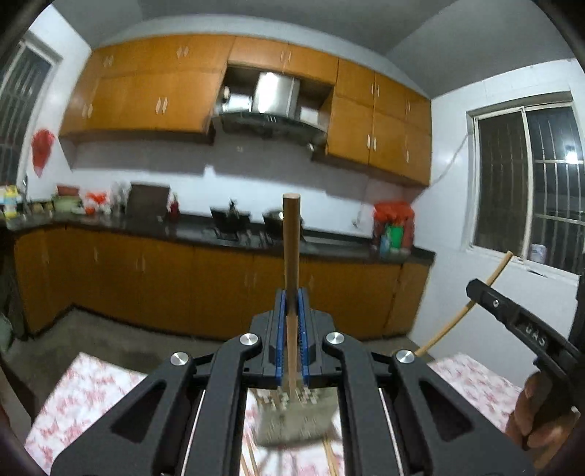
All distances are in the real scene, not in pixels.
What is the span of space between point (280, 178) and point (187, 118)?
36.93 inches

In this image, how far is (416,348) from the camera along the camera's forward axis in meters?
1.640

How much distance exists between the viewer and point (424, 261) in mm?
1720

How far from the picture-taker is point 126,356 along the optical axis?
980 millimetres

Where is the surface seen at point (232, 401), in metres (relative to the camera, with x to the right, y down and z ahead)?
(-0.017, 0.046, 0.050)

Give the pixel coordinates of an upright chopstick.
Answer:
(291,256)

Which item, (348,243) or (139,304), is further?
(348,243)

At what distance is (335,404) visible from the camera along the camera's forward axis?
268 mm

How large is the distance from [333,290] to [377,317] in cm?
51.8

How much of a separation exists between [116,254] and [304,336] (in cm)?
160.7

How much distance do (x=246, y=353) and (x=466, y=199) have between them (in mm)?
2010

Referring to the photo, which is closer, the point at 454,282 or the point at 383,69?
the point at 454,282

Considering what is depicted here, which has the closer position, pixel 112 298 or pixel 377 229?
pixel 112 298

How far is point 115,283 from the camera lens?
3.919ft

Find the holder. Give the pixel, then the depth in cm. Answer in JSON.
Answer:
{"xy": [292, 420], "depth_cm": 25.7}

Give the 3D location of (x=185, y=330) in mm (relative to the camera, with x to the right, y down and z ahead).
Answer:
(-746, 651, 1363)

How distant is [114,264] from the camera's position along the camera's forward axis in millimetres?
1176

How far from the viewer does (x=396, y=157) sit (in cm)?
173.2

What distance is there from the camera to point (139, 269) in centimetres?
122.7
